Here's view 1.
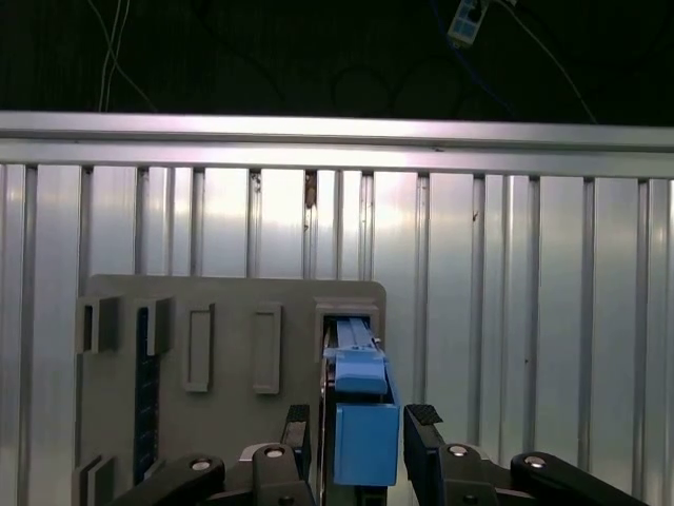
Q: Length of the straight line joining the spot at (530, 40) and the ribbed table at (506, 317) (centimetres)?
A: Roughly 113.0 centimetres in a straight line.
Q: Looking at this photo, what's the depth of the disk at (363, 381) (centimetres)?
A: Its depth is about 13.2 centimetres.
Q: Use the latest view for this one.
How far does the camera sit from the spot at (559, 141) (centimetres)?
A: I'd say 29.4 centimetres.
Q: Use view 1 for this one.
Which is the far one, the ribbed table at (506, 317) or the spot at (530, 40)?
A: The spot at (530, 40), I'd say.
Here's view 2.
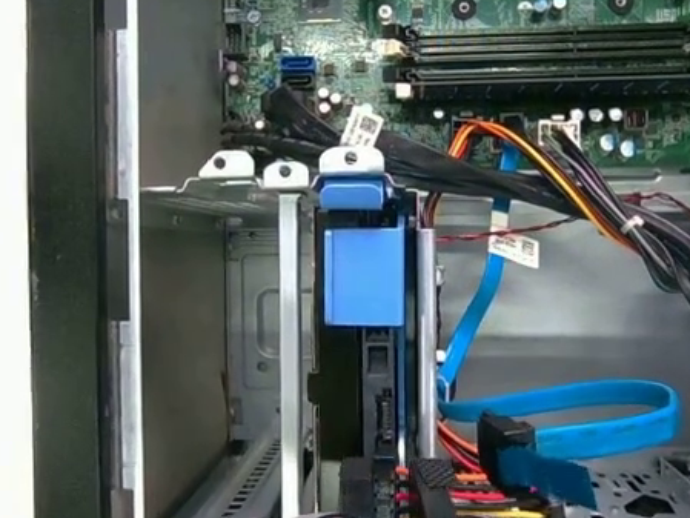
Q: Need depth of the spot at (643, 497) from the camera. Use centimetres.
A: Close to 27.4 centimetres.
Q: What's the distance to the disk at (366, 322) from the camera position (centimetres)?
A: 16.5 centimetres.
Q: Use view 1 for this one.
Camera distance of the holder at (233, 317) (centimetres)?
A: Roughly 28.5 centimetres.
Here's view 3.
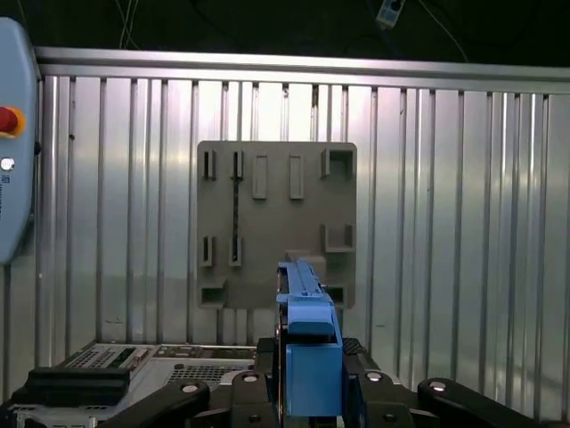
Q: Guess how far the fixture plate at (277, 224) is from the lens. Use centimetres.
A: 46.0 centimetres, roughly.
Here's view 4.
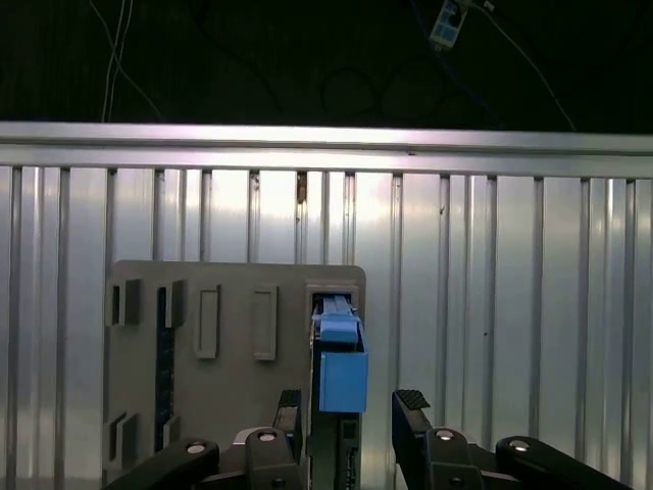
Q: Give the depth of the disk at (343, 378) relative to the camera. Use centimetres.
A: It's about 17.7 centimetres away.
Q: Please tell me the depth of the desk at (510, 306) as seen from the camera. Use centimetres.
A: The desk at (510, 306) sits about 33.9 centimetres away.
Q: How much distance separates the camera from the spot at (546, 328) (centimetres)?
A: About 34.0 centimetres from the camera.
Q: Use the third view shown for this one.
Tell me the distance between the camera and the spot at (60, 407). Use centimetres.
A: Somewhere near 30.1 centimetres.
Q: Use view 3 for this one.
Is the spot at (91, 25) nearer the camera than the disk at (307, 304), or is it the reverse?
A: It looks like the disk at (307, 304) is nearer.
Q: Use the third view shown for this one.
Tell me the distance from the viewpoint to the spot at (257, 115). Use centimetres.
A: Around 47.3 centimetres.
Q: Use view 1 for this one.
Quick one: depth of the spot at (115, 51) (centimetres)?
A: 111.9 centimetres from the camera.
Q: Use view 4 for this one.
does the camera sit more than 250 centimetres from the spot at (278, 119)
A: No.
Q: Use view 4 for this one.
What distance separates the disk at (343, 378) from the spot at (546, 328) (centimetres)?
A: roughly 24.2 centimetres
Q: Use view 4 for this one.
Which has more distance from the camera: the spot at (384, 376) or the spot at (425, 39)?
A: The more distant is the spot at (425, 39).
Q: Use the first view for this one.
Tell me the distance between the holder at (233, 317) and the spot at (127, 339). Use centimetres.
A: I get 7.4 centimetres.
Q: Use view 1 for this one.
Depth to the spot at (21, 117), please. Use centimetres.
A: Depth: 29.4 centimetres.
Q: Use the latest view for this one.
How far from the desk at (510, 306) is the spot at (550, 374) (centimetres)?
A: It comes to 6.7 centimetres.
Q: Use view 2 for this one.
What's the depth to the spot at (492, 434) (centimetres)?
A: Estimated at 16.9 centimetres.
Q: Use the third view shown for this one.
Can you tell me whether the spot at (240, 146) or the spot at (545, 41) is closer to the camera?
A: Looks like the spot at (240, 146).
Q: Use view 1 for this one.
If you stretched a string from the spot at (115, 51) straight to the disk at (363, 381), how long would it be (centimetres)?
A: It comes to 130.1 centimetres.
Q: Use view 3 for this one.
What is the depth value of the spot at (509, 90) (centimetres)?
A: Maybe 47.9 centimetres.
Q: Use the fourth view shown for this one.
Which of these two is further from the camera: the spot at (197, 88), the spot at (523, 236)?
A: The farther one is the spot at (197, 88).
